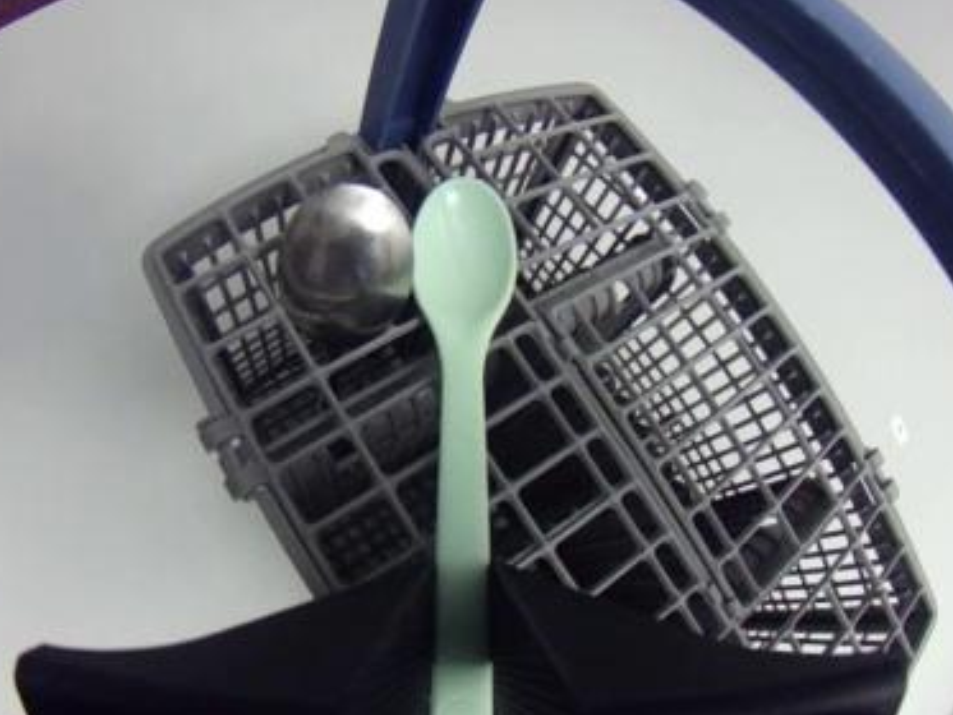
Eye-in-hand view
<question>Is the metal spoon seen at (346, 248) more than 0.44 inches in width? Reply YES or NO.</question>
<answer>YES</answer>
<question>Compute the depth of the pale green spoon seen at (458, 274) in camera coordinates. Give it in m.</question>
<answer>approximately 0.121 meters</answer>
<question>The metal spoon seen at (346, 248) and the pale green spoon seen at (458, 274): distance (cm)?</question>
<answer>approximately 2.7 centimeters</answer>
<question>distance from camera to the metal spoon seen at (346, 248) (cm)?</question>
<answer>approximately 10.4 centimeters</answer>
